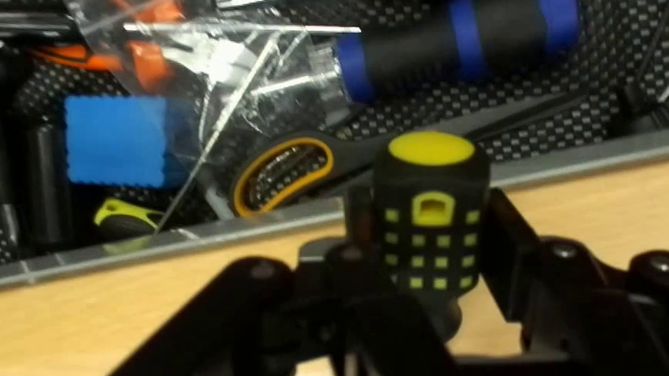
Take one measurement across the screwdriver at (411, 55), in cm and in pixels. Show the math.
Physical size ~ 13.7 cm
Endpoints: (316, 87), (577, 1)
Apparent size = sqrt((577 - 316)**2 + (87 - 1)**2) = 275 px
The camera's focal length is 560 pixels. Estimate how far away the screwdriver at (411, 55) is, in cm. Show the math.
Distance from the camera = focal length * physical size / apparent size = 560 * 13.7 / 275 = 27.9 cm
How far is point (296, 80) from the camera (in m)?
0.313
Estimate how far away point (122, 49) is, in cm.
32.0
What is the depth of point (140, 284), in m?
0.227
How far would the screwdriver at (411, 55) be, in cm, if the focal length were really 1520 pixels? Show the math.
Distance from the camera = focal length * physical size / apparent size = 1520 * 13.7 / 275 = 75.7 cm
